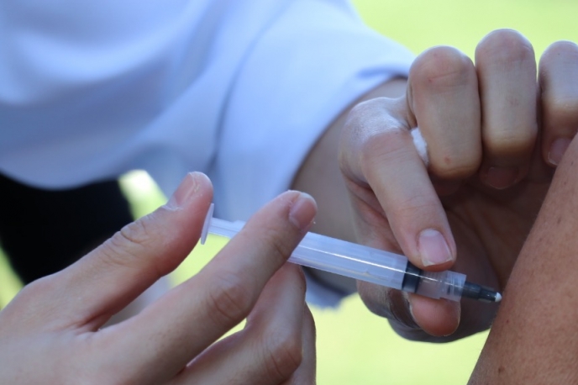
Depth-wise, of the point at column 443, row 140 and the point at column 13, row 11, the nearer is the point at column 443, row 140.
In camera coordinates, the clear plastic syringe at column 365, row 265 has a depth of 51.3 centimeters.
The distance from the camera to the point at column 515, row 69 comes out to 51.7 centimeters.
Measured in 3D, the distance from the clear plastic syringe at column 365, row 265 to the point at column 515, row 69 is 10.2 centimeters.
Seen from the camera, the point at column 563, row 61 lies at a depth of 52.9 centimeters.
